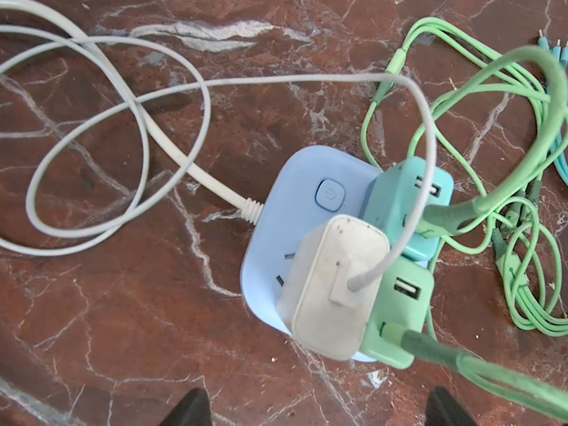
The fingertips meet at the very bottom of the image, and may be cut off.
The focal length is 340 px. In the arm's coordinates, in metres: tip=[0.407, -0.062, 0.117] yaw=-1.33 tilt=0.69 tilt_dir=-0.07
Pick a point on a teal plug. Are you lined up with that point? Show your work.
Teal plug: at (395, 187)
Going straight down, the gripper lands at: (270, 345)
Error right in the image ~ 0.047 m
Error up in the image ~ 0.072 m
Image right, in the arm's axes = (cos(yaw), sin(yaw)) = (cos(-1.33), sin(-1.33)) = (0.238, -0.971)
Image up, in the arm's axes = (-sin(yaw), cos(yaw)) = (0.971, 0.238)
Move = error right * image right + error up * image up = 0.047 * (0.238, -0.971) + 0.072 * (0.971, 0.238) = (0.081, -0.029) m
Target = tip + move = (0.407, -0.062) + (0.081, -0.029) = (0.488, -0.091) m
Distance to move = sqrt(0.081**2 + (-0.029)**2) = 0.086 m
Lined up (within 0.02 m)? 0.086 >= 0.02, so no
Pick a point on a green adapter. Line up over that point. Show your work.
Green adapter: at (401, 303)
Going straight down, the gripper lands at: (270, 345)
Error right in the image ~ 0.044 m
Error up in the image ~ 0.025 m
Image right, in the arm's axes = (cos(yaw), sin(yaw)) = (cos(-1.33), sin(-1.33)) = (0.238, -0.971)
Image up, in the arm's axes = (-sin(yaw), cos(yaw)) = (0.971, 0.238)
Move = error right * image right + error up * image up = 0.044 * (0.238, -0.971) + 0.025 * (0.971, 0.238) = (0.035, -0.037) m
Target = tip + move = (0.407, -0.062) + (0.035, -0.037) = (0.442, -0.099) m
Distance to move = sqrt(0.035**2 + (-0.037)**2) = 0.051 m
Lined up already (within 0.02 m)? 0.051 >= 0.02, so no
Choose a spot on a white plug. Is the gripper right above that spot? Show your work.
White plug: at (325, 312)
Going straight down, the gripper lands at: (270, 345)
Error right in the image ~ 0.009 m
Error up in the image ~ 0.024 m
Image right, in the arm's axes = (cos(yaw), sin(yaw)) = (cos(-1.33), sin(-1.33)) = (0.238, -0.971)
Image up, in the arm's axes = (-sin(yaw), cos(yaw)) = (0.971, 0.238)
Move = error right * image right + error up * image up = 0.009 * (0.238, -0.971) + 0.024 * (0.971, 0.238) = (0.025, -0.003) m
Target = tip + move = (0.407, -0.062) + (0.025, -0.003) = (0.432, -0.065) m
Distance to move = sqrt(0.025**2 + (-0.003)**2) = 0.025 m
Lined up (within 0.02 m)? 0.025 >= 0.02, so no
